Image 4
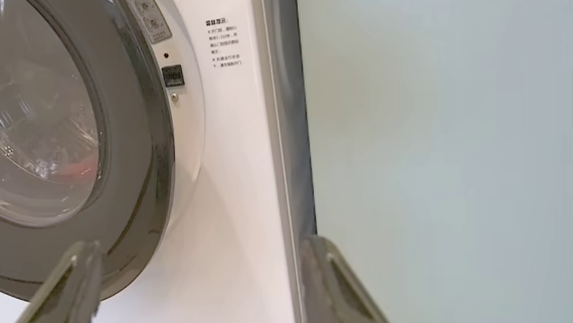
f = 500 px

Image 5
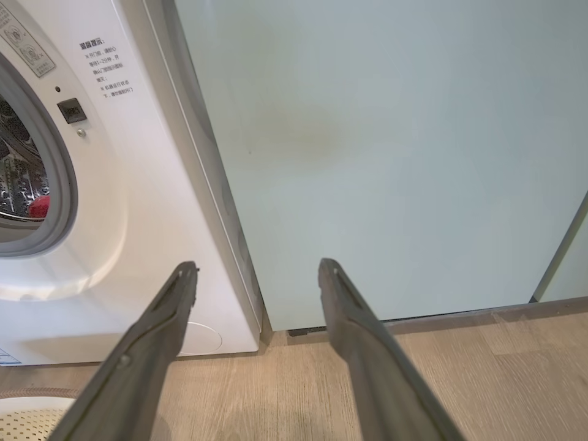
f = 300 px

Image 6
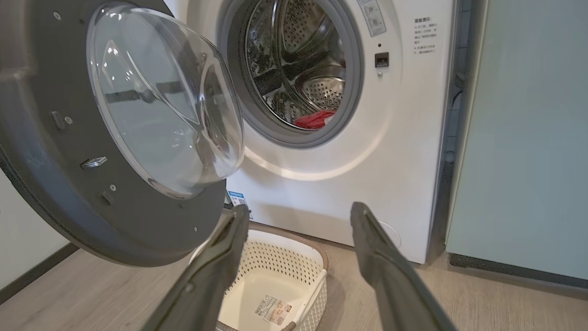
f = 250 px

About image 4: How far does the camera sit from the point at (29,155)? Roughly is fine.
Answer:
Looks like 60 centimeters.
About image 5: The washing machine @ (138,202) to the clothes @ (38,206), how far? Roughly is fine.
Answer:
Best guess: 33 centimeters.
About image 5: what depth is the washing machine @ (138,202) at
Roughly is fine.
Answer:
Looks like 33 centimeters.
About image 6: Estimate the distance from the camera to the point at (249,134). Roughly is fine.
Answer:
Roughly 66 centimeters.
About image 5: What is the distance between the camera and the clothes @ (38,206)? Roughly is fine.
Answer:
I'd say 49 centimeters.
